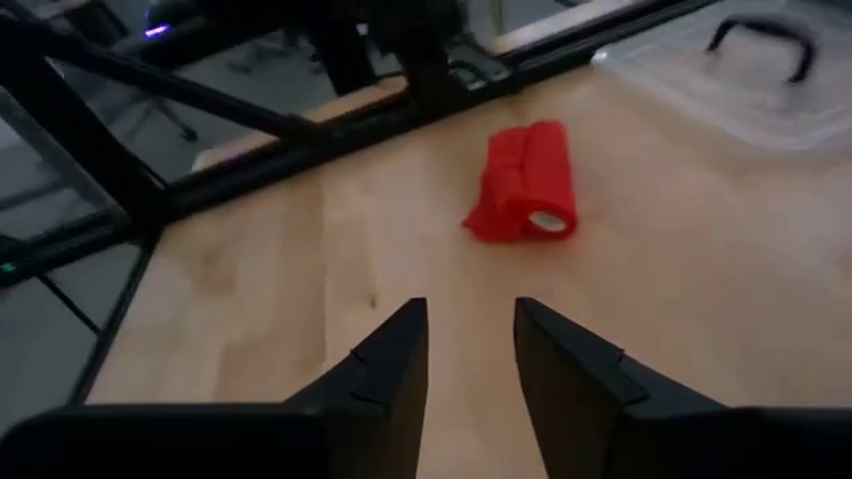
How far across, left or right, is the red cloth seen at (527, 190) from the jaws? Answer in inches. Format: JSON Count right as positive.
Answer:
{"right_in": 2.2}
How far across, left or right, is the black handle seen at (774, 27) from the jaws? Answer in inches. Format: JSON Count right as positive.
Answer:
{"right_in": 11.0}
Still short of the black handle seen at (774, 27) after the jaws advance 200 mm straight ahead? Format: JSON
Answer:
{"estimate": true}
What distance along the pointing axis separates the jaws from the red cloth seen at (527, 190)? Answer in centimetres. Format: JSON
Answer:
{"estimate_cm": 19.5}
